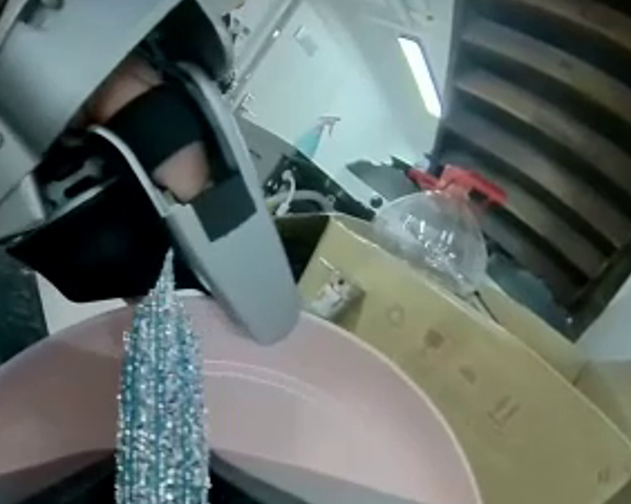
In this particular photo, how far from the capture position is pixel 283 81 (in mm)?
2724

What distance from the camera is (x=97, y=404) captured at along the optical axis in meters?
0.117

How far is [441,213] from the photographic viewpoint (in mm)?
677

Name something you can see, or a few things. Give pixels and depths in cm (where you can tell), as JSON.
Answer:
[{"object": "plate", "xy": [347, 442], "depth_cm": 17.1}, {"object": "silver mesh scrubber", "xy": [159, 442]}]

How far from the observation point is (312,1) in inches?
97.52

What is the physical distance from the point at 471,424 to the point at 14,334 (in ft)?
1.686

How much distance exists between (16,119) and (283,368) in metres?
0.150

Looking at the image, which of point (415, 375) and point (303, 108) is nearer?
point (415, 375)

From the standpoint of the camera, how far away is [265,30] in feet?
7.780

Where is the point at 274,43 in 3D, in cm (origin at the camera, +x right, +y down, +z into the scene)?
(-21.1, -159.8, 248.2)

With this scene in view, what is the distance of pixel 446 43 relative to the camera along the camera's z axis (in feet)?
8.395

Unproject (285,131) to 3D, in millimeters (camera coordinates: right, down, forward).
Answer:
(-223, -1064, 3012)

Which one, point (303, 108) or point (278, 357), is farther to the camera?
point (303, 108)

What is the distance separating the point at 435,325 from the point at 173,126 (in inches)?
17.10

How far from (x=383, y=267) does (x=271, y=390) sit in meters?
0.388

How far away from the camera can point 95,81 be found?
7.7 cm

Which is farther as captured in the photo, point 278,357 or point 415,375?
point 415,375

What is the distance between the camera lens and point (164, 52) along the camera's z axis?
10.2 centimetres
